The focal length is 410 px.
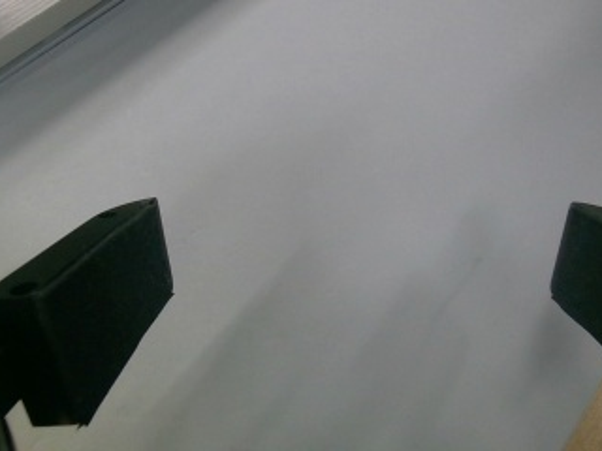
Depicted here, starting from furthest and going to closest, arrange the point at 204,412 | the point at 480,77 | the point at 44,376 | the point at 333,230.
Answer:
the point at 480,77 > the point at 333,230 > the point at 204,412 > the point at 44,376

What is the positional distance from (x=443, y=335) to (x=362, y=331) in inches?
0.93

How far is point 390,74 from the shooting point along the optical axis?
16.4 centimetres

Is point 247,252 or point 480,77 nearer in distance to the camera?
point 247,252

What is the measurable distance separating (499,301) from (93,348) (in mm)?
105

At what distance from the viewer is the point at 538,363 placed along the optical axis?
109mm

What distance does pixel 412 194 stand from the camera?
13.8cm

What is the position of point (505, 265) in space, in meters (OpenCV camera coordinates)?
(0.064, 0.013, 0.123)

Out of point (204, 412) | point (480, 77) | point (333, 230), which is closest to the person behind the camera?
point (204, 412)

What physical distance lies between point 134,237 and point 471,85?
13.7cm

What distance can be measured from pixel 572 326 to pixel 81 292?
0.12 m

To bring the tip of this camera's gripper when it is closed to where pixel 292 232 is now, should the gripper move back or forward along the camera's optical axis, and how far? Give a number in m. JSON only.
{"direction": "forward", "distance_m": 0.028}

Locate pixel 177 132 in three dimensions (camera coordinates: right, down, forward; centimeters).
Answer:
(-4.8, -3.7, 16.5)

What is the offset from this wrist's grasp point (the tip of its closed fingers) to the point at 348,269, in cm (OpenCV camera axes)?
(-0.3, 1.2, 1.9)

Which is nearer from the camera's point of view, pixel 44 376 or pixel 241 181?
pixel 44 376

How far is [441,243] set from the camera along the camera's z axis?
0.423 feet

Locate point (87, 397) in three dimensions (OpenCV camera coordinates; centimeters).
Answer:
(-3.5, 2.8, 6.9)

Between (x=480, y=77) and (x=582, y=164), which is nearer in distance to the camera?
(x=582, y=164)

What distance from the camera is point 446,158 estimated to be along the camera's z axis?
0.14 m

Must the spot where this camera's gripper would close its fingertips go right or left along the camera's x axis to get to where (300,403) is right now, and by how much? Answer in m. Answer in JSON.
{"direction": "left", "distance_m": 0.019}

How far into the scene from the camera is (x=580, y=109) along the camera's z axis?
14.5 centimetres

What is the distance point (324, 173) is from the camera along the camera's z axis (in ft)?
0.48

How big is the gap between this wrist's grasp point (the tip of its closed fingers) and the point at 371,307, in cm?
2.6

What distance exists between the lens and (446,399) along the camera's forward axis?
108 mm

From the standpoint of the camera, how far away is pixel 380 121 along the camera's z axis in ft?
0.51

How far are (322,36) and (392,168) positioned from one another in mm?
75

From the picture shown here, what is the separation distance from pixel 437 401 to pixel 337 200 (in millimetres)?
70
